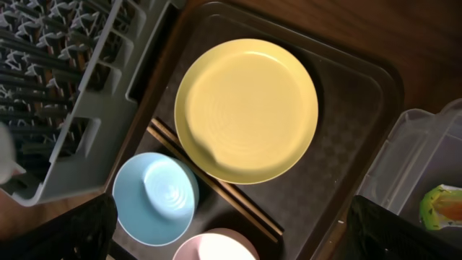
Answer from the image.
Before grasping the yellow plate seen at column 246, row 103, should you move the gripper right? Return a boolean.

True

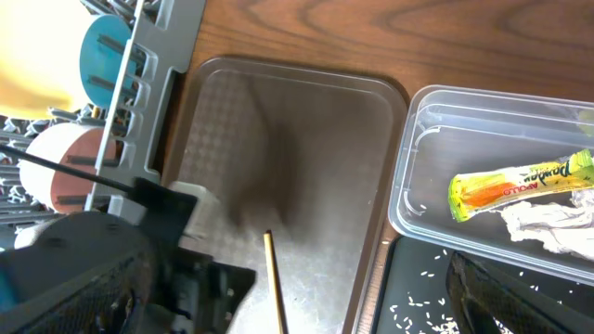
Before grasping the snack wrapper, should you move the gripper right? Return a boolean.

True

